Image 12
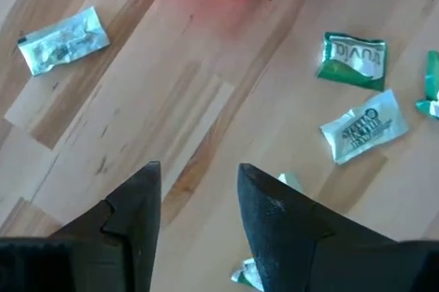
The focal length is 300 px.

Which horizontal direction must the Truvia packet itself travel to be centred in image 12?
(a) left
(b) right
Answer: (a)
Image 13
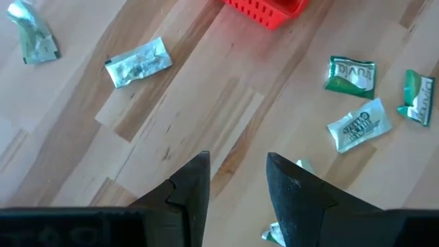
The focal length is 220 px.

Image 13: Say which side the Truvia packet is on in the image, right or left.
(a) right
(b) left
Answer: (a)
